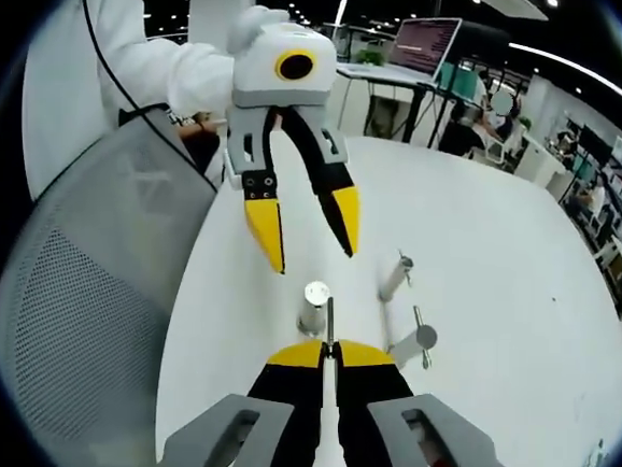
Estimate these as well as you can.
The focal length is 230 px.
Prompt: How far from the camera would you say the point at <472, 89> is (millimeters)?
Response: 1143 mm

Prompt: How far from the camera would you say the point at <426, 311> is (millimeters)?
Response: 219 mm

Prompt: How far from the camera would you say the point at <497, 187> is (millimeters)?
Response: 464 mm

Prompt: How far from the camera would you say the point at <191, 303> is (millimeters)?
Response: 207 mm

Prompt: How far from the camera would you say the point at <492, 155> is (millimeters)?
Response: 1705 mm

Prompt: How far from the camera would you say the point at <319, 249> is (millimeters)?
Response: 272 mm

